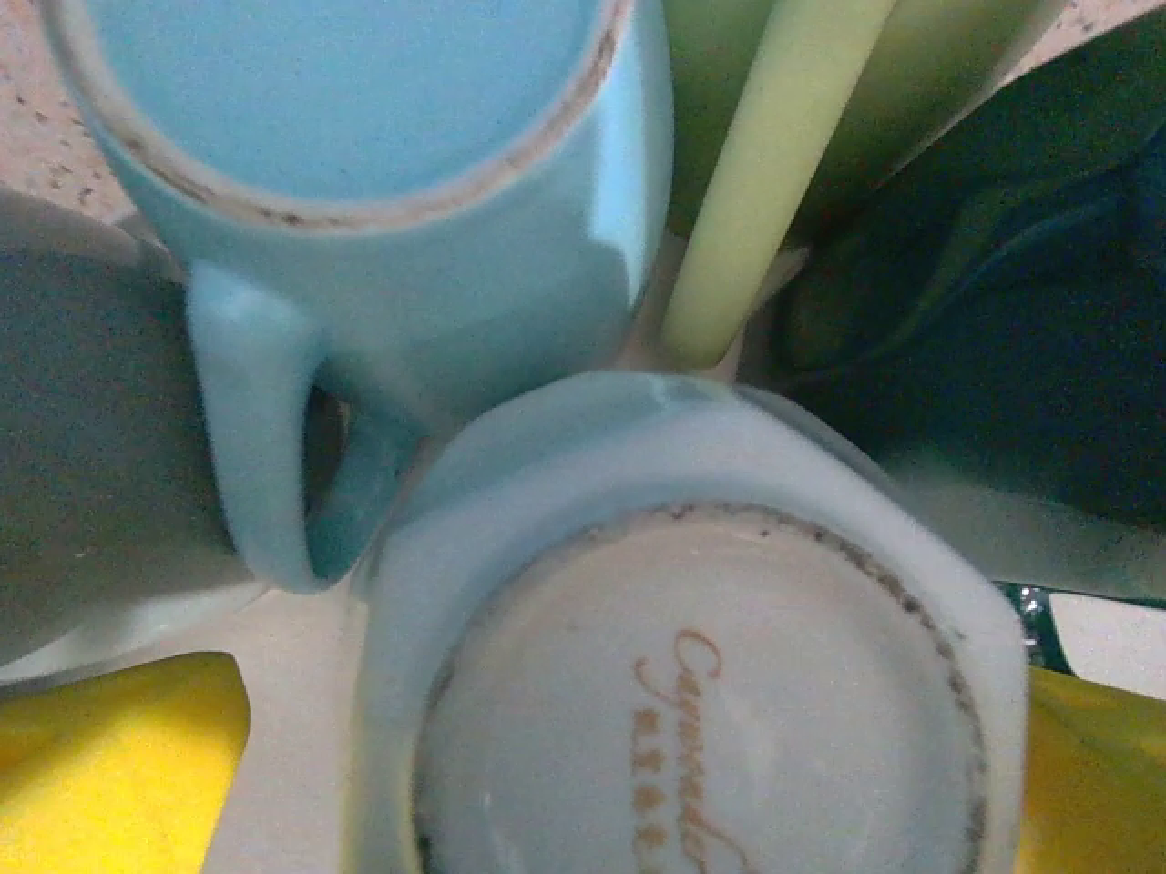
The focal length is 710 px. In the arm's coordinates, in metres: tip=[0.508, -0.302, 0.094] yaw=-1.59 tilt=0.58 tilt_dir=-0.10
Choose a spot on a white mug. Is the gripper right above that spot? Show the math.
White mug: pixel (702, 711)
Going straight down, the gripper lands at: (592, 696)
Error right in the picture ~ 0.007 m
Error up in the picture ~ 0.008 m (measured parallel to the ground, though from here the point appears below the landing spot)
Picture right, in the arm's axes = (cos(yaw), sin(yaw)) = (cos(-1.59), sin(-1.59)) = (-0.019, -1.000)
Picture up, in the arm's axes = (-sin(yaw), cos(yaw)) = (1.000, -0.019)
Move = error right * picture right + error up * picture up = 0.007 * (-0.019, -1.000) + 0.008 * (1.000, -0.019) = (0.008, -0.007) m
Goal = tip + move = (0.508, -0.302) + (0.008, -0.007) = (0.516, -0.309) m
Distance to move = sqrt(0.008**2 + (-0.007)**2) = 0.011 m
Lined up (within 0.02 m)? 0.011 < 0.02, so yes
